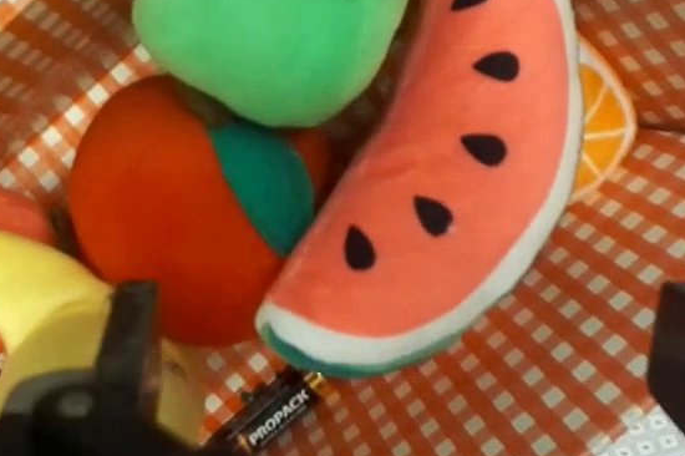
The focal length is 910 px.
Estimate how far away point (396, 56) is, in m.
0.250
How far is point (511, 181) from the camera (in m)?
0.221
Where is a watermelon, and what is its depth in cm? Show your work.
Position in the image: (440, 142)
Opposite edges: (382, 123), (564, 210)
Size in pixels = √((564 − 382)² + (210 − 123)²) = 202 px
Real size ≈ 5.0 cm
Depth = focal length × real size / size in pixels = 910 × 5.0 / 202 = 22.5 cm
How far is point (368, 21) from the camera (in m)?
0.215
